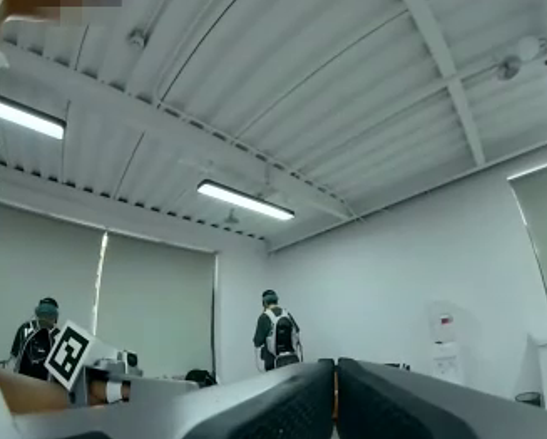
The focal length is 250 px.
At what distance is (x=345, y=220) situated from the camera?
3.718 meters

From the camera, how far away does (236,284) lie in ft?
14.485

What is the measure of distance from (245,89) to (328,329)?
131.25 inches

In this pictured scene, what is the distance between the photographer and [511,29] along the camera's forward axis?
108.0 cm

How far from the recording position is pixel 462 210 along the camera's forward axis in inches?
99.44

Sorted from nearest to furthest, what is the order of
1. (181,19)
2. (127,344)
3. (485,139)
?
1. (181,19)
2. (485,139)
3. (127,344)

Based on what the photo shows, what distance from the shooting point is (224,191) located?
260.7cm

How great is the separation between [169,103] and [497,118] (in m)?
3.139

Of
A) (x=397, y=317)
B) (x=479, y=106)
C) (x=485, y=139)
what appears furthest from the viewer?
(x=397, y=317)

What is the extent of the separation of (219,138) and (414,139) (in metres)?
1.998

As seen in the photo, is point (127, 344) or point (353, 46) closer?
point (353, 46)

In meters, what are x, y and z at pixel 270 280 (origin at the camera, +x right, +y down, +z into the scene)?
(-0.085, 1.180, 4.853)

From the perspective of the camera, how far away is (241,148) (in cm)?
261.4

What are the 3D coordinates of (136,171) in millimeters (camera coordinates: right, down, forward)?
(-1646, -567, 2955)

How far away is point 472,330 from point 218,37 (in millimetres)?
3585

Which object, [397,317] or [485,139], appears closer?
[485,139]

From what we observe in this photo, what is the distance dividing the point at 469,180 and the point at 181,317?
4574 millimetres

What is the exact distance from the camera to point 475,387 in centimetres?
182.1

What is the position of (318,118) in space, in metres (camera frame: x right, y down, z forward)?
(0.385, -0.931, 2.207)

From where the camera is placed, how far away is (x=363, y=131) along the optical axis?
91.17 inches

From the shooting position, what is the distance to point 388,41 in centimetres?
145.3

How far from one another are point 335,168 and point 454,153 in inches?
57.60
